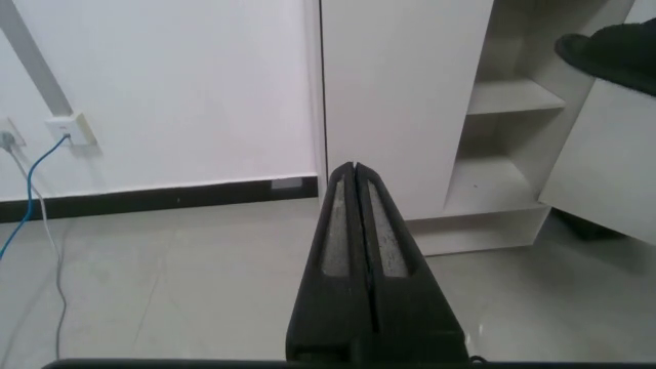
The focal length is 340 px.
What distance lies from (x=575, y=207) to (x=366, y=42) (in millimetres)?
633

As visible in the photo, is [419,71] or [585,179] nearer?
[419,71]

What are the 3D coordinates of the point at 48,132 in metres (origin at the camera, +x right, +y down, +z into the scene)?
(-0.715, -0.147, 0.860)

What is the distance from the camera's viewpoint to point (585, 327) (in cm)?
74.0

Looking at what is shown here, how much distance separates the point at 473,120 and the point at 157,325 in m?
0.984

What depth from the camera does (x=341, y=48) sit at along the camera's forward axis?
0.539 m

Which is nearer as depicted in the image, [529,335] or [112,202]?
[529,335]

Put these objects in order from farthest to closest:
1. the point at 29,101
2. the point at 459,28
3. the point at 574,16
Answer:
the point at 29,101
the point at 574,16
the point at 459,28

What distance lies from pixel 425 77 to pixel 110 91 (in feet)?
2.462

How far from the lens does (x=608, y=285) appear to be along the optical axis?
2.692 feet

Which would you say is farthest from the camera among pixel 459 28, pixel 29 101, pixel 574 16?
pixel 29 101

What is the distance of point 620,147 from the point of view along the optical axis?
64.9cm

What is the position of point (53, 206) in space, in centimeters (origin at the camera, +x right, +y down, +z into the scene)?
(-79.5, 5.0, 97.5)

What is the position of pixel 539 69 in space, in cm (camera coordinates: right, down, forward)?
(51.1, -28.5, 77.9)

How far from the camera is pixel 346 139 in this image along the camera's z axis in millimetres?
641

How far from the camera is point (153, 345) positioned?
727 millimetres

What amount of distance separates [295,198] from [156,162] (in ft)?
1.352

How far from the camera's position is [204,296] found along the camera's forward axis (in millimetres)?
811

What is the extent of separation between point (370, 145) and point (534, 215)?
53.2 centimetres

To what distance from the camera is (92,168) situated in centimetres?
93.5

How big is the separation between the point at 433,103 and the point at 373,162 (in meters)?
0.159

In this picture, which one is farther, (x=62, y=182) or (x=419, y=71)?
(x=62, y=182)

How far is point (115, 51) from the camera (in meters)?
0.777
